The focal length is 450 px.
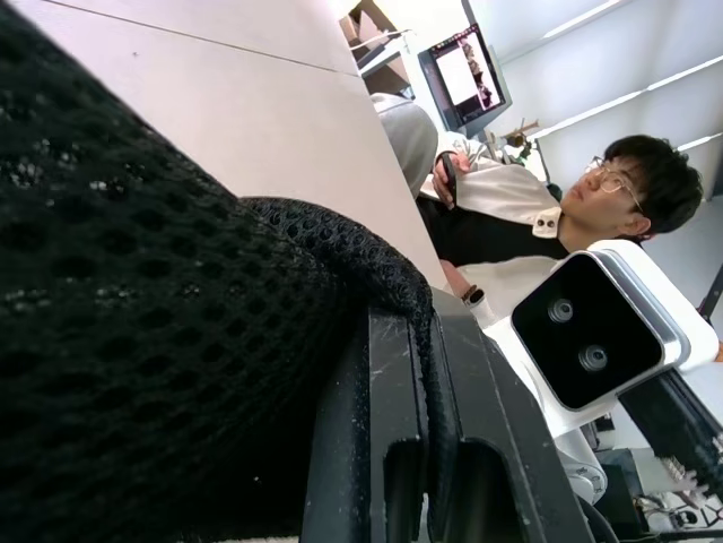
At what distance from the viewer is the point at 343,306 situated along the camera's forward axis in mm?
77

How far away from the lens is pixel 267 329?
0.210 ft

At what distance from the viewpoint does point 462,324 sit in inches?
2.92

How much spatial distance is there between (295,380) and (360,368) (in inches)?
0.46

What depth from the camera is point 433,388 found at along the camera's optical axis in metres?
0.065

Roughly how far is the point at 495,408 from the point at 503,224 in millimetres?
1072

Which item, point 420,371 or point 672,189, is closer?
point 420,371

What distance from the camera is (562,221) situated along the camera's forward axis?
1.020m

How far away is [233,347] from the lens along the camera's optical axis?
0.061m

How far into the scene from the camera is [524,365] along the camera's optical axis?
157mm

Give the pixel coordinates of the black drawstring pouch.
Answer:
[146,339]

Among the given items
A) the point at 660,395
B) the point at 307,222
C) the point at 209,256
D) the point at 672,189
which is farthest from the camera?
the point at 672,189

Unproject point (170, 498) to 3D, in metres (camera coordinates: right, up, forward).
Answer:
(-0.027, -0.031, 0.062)

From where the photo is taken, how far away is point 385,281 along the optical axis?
7.4 cm

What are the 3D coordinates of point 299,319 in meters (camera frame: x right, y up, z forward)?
(-0.009, -0.007, 0.068)

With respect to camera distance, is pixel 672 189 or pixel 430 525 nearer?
pixel 430 525

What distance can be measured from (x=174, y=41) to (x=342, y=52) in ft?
1.131

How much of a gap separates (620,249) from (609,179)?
898mm
